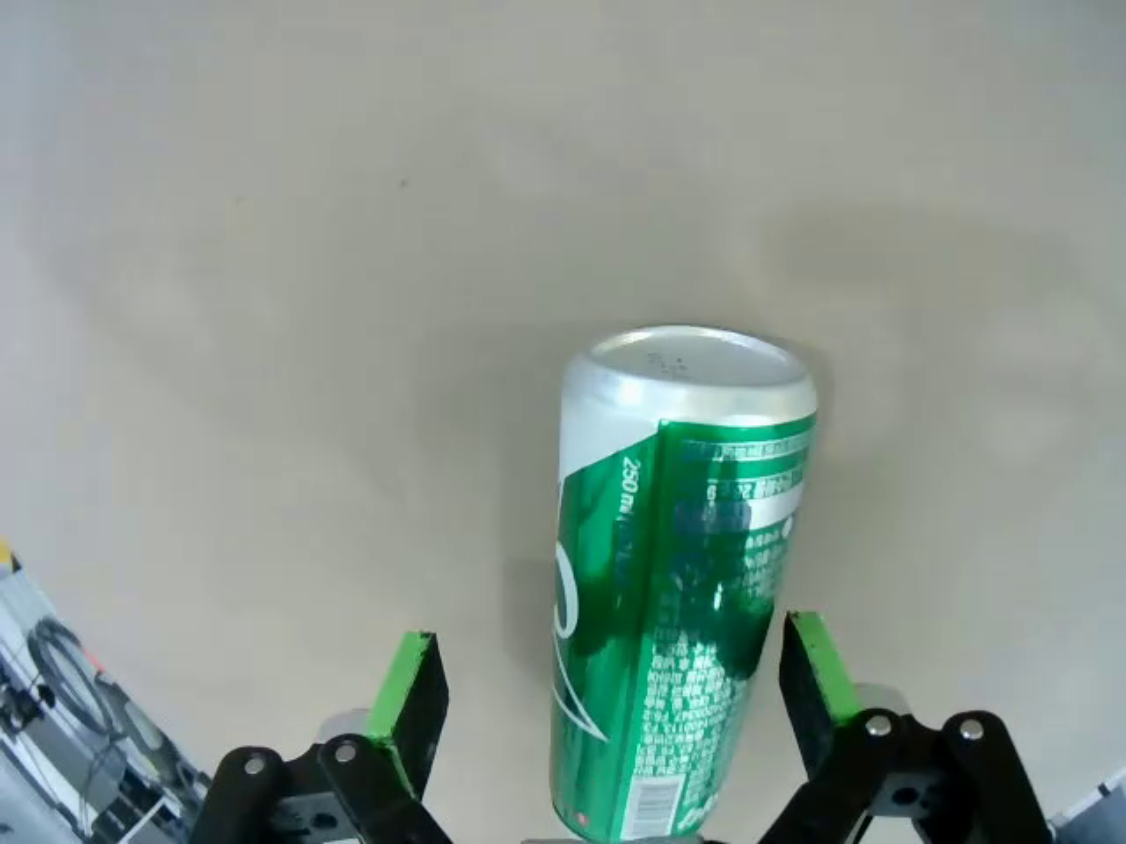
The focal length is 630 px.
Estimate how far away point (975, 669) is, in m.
0.168
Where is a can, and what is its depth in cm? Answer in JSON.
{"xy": [687, 431], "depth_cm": 10.7}
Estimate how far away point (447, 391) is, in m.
0.180
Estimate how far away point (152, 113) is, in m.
0.175
